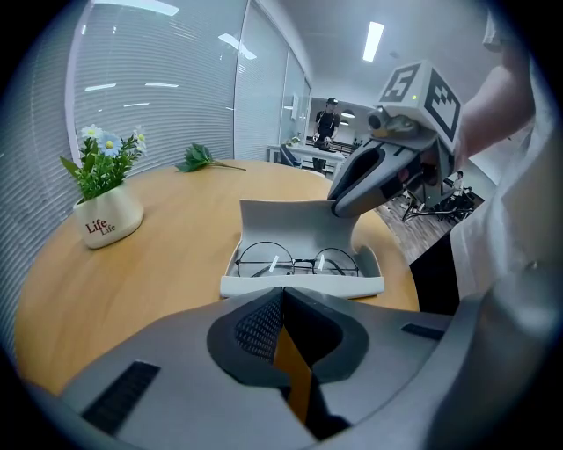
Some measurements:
> Of the spot at pixel (331, 153) and the lid, which lies nearer to the camera? Format: JSON
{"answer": "lid"}
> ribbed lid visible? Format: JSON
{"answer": false}
